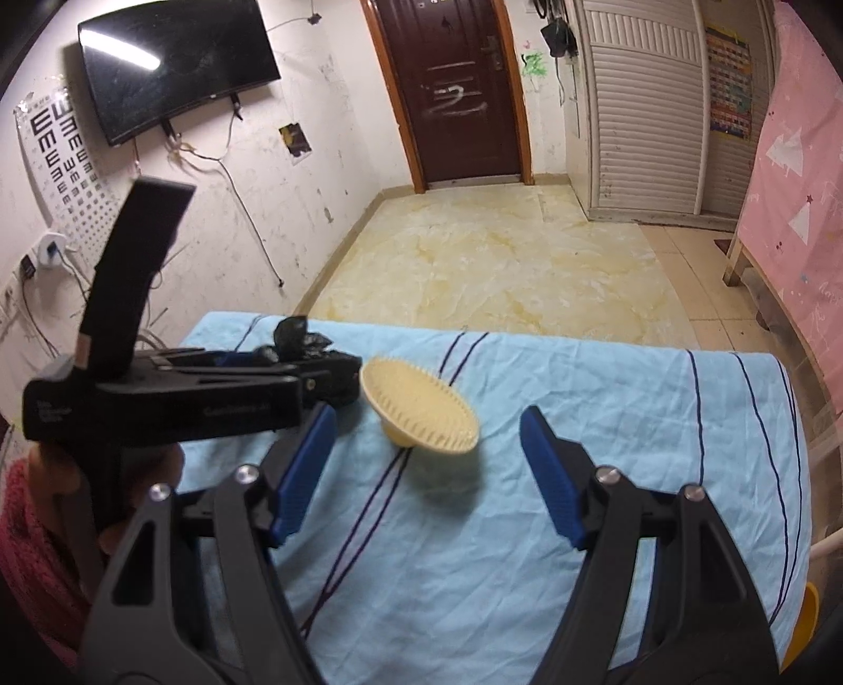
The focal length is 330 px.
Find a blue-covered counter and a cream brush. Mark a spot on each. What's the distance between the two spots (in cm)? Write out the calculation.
Blue-covered counter: at (633, 422), depth ~ 14.7 cm
Cream brush: at (422, 403), depth ~ 16.4 cm
Difference across the image ~ 11.6 cm
Depth difference = 16.4 - 14.7 = 1.7 cm
Straight-line distance = sqrt(difference across the image**2 + depth difference**2) = sqrt(11.6**2 + 1.7**2) = 11.7 cm
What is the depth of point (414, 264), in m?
1.677
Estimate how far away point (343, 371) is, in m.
0.188
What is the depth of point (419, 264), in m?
1.669
